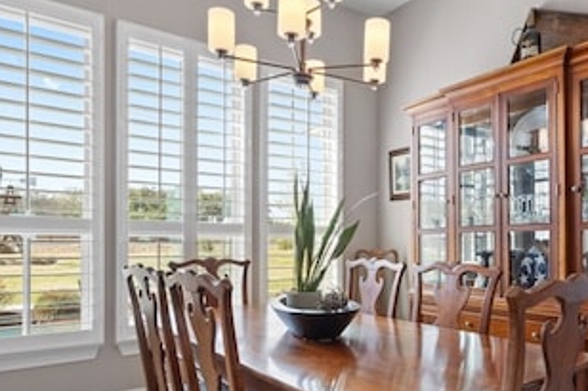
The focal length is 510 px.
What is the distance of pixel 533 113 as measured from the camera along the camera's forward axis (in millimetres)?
2870

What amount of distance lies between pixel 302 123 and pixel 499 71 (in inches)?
69.0

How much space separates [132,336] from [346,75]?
2.75m

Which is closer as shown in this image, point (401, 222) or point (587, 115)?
point (587, 115)

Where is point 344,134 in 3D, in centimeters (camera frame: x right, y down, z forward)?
(49, -53, 457)

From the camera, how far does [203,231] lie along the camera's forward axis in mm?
3855

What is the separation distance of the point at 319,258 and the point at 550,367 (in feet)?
3.17

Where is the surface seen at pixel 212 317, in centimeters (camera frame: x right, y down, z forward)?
(-22, 37, 152)

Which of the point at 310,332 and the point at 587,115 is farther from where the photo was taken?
the point at 587,115

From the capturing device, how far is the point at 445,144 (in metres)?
3.46

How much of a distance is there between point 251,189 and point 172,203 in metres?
0.59

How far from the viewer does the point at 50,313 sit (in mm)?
3350

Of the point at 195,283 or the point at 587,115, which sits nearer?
the point at 195,283

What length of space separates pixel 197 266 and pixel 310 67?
4.15ft

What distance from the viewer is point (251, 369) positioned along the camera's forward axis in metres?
1.59

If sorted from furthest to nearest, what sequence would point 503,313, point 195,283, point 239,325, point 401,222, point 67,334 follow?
point 401,222 > point 67,334 > point 503,313 > point 239,325 > point 195,283

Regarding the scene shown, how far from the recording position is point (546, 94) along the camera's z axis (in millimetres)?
2756

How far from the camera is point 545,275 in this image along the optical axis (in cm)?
269

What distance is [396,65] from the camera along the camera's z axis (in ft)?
15.2

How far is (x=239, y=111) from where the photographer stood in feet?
13.2

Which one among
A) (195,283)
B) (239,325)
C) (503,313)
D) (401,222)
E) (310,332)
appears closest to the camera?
(195,283)

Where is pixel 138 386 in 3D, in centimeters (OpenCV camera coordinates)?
(-103, 132, 359)

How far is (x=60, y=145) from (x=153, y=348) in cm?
183
